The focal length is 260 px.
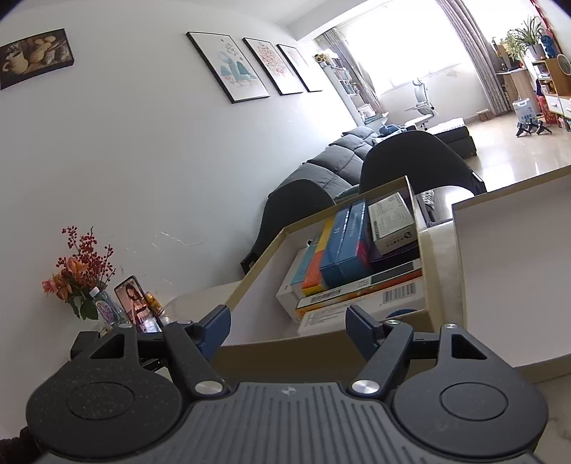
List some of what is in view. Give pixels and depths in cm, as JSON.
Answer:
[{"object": "grey-white box", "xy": [391, 223], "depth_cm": 29.7}, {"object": "tan box", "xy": [271, 353], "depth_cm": 22.0}]

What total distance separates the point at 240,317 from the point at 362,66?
467.4 cm

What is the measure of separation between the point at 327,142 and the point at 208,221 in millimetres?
1742

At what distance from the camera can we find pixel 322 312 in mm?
268

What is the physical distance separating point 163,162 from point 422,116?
4.025m

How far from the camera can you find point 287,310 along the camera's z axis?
40.6cm

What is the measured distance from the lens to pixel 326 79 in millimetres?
3096

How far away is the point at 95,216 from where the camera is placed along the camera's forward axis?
798 mm

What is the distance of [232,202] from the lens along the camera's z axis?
135.6 cm

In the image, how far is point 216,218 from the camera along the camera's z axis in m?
1.250

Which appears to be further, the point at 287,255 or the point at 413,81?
the point at 413,81

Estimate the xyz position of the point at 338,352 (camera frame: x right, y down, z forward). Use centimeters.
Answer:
(3.7, 8.0, 19.0)

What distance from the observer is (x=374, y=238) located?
0.292 meters

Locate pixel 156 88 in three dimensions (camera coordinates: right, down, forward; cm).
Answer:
(-69.3, -82.6, 109.2)

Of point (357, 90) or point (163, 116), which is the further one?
point (357, 90)

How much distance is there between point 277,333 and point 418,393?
14.18 inches

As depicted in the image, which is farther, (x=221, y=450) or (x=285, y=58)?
(x=285, y=58)

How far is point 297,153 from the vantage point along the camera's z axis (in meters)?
1.985
